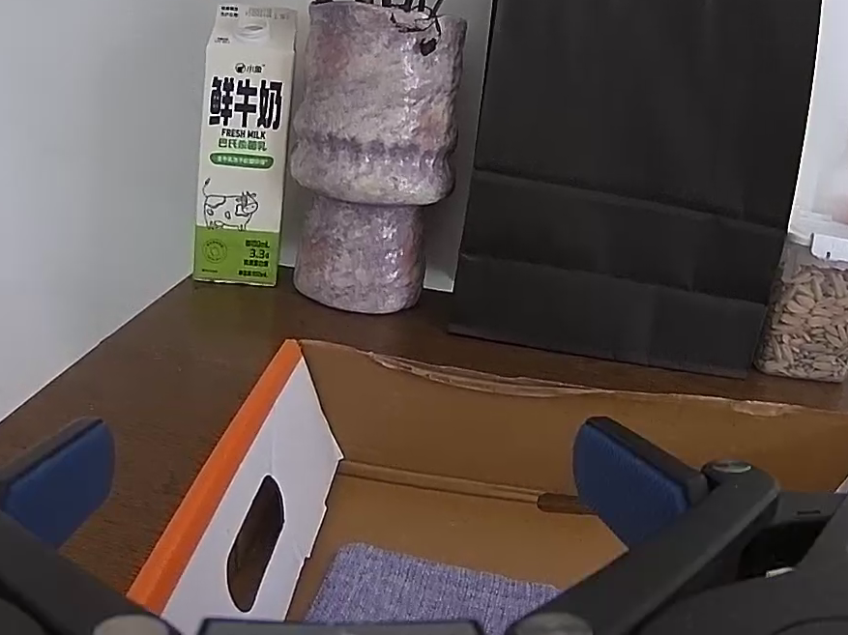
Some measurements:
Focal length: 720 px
(1) Which one is closer up, the open cardboard box at (544,401) or the black paper bag at (630,159)?
Solution: The open cardboard box
(2) Please, the length of the milk carton at (246,150)? In millimeters, please.
Solution: 237 mm
(3) Teleop here, how wide is the milk carton at (246,150) so I can set the jaws? In millimeters, please.
Solution: 72 mm
(4) Can you tell me which is farther away, the milk carton at (246,150) or the lilac cloth at (429,584)?
Solution: The milk carton
(5) How much is the distance from the black paper bag at (630,159) to the open cardboard box at (544,401)? In millimeters, please.
Solution: 252 mm
